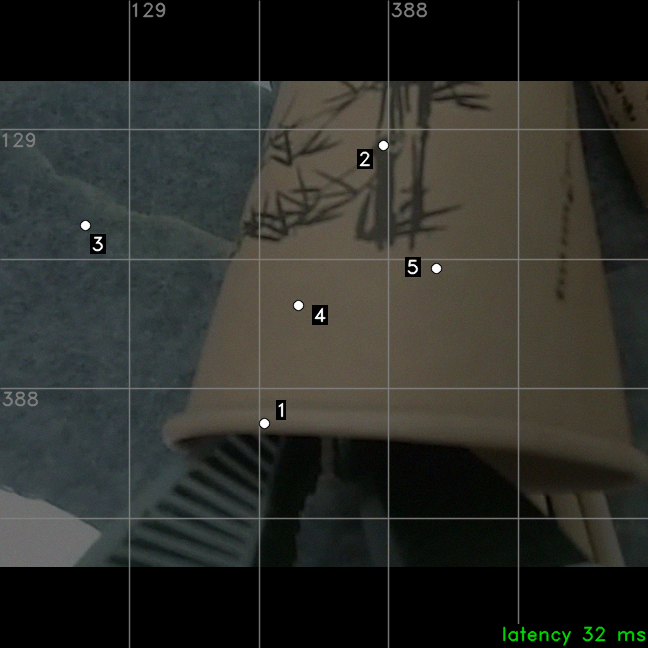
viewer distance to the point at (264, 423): 84 mm
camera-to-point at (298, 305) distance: 92 mm
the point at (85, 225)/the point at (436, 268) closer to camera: the point at (436, 268)
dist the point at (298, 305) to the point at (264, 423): 17 mm
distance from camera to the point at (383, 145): 98 mm
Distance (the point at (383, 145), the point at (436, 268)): 22 mm
